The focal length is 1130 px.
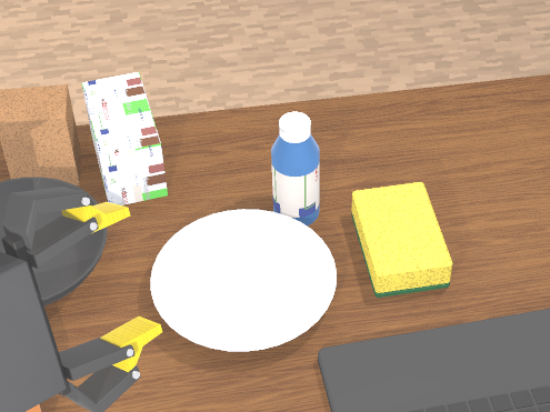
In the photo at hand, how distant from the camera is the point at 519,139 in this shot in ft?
4.02

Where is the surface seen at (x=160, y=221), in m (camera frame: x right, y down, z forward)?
(-0.116, 0.016, 1.154)

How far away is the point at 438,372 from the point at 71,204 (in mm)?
482

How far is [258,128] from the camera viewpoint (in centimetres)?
124.7

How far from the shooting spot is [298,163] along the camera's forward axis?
1.08 metres

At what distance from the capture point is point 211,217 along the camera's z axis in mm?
1128

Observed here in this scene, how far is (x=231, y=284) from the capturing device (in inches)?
42.84

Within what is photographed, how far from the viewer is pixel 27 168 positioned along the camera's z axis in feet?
3.83

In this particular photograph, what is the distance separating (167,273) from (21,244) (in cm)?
47.7

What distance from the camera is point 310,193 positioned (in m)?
1.11

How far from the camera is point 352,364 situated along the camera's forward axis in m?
1.01

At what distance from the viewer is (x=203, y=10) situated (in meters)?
2.79

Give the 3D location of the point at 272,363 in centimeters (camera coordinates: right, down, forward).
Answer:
(-0.2, 14.3, 102.8)

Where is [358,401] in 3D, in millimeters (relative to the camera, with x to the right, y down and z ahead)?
(72, 170, 983)
